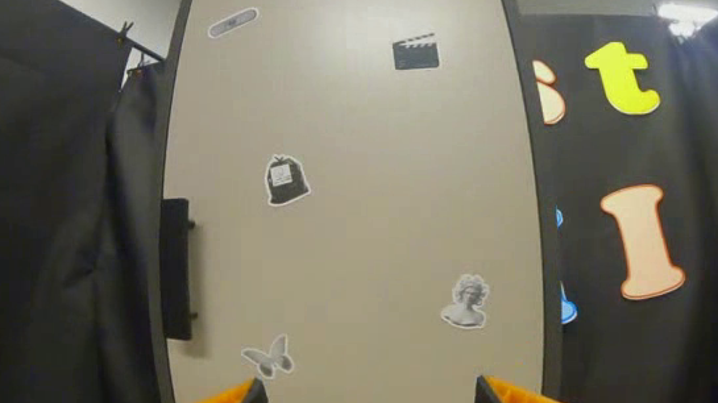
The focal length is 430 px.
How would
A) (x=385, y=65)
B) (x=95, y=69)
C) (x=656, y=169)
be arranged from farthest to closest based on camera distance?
(x=95, y=69), (x=656, y=169), (x=385, y=65)

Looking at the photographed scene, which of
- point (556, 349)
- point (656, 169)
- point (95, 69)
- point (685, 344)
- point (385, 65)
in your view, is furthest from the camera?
point (95, 69)

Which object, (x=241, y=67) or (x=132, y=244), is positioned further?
(x=132, y=244)

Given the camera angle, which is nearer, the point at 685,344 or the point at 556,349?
the point at 556,349

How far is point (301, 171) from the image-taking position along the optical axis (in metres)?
0.39

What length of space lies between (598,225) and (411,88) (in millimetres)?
798

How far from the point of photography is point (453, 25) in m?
0.38

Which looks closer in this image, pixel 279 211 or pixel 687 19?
pixel 279 211

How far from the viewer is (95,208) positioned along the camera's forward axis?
109.5 cm

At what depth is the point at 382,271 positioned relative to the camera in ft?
1.18

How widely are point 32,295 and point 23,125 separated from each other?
1.869ft

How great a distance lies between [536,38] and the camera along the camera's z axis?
114.3cm

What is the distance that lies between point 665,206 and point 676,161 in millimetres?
133

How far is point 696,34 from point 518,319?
1.05 meters

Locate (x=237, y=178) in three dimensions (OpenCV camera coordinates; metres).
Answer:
(-0.118, -0.025, 0.394)

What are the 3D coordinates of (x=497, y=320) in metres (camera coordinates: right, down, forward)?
(0.119, 0.117, 0.335)

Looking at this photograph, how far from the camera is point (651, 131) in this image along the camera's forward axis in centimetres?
92.8

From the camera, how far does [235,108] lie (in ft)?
1.34

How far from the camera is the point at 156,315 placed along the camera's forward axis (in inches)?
14.33

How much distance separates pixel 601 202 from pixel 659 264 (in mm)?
239

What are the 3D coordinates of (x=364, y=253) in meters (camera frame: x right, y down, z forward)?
(0.005, 0.052, 0.363)

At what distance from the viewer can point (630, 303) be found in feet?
2.76

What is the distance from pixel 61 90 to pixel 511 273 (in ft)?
4.65
